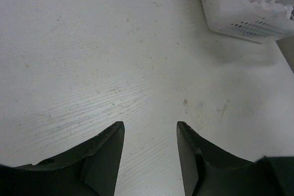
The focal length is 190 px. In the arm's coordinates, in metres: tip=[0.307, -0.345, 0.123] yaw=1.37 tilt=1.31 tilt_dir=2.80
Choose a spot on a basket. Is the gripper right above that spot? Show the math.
Basket: at (249, 27)
Spot straight below the gripper: (111, 147)
Offset right in the image ≈ 0.230 m
Offset up in the image ≈ 0.235 m
Image right, in the arm's axes = (cos(yaw), sin(yaw)) = (cos(1.37), sin(1.37)) = (0.199, 0.980)
Image up, in the arm's axes = (-sin(yaw), cos(yaw)) = (-0.980, 0.199)
Move = offset right × image right + offset up × image up = 0.230 × (0.199, 0.980) + 0.235 × (-0.980, 0.199) = (-0.185, 0.272) m
Target = tip + move = (0.307, -0.345) + (-0.185, 0.272) = (0.122, -0.073) m
Distance to move = √((-0.185)² + 0.272²) = 0.329 m
Lined up (within 0.02 m)? 0.329 ≥ 0.02, so no
